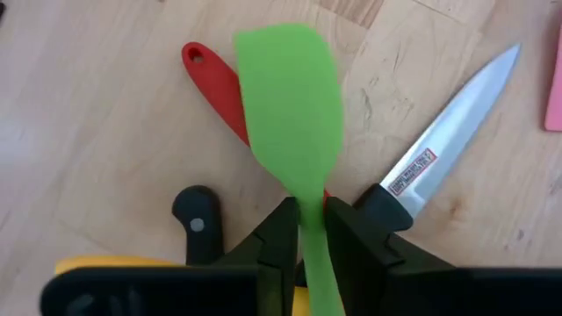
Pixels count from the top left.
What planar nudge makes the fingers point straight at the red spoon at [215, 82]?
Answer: To line the gripper up with the red spoon at [215, 82], it should move 0.041 m to the left and 0.043 m up.
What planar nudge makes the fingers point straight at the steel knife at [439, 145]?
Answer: To line the gripper up with the steel knife at [439, 145], it should move 0.061 m to the right and 0.017 m up.
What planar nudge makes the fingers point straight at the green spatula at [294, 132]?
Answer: To line the gripper up with the green spatula at [294, 132], it should move 0.006 m to the left and 0.029 m up.
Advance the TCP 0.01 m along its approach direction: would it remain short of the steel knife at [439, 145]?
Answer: yes
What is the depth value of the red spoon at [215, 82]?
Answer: The distance from the camera to the red spoon at [215, 82] is 0.128 m.
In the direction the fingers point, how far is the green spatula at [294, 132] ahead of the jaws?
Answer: Measured along the approach axis, the fingertips are short of the green spatula at [294, 132] by 0.006 m.
